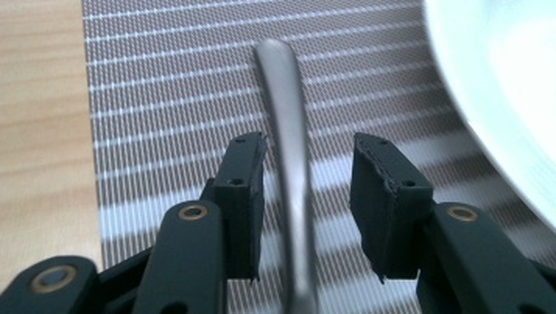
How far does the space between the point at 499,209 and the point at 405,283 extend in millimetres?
52

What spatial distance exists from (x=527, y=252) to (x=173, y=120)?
146 mm

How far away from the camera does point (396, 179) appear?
76 millimetres

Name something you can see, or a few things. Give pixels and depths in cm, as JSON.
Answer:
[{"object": "silver utensil handle", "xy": [284, 111], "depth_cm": 13.8}, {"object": "placemat", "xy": [175, 73], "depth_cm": 14.3}]

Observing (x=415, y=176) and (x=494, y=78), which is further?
(x=494, y=78)

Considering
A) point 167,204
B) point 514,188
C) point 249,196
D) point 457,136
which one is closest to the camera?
point 249,196

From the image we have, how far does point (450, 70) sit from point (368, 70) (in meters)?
0.047

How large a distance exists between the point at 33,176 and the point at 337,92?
0.120 metres

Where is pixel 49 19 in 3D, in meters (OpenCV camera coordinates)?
(-0.099, -0.059, 0.149)

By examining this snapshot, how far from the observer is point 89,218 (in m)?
0.115

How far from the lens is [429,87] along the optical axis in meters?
0.154

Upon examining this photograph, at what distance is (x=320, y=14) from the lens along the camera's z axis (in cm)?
16.6

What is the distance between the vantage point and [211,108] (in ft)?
0.453

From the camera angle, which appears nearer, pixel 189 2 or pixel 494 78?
pixel 494 78

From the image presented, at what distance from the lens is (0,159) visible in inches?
4.78

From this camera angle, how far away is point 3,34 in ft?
0.471

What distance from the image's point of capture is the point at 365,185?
0.090 meters

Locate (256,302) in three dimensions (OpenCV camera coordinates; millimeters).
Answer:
(-7, 48, 109)
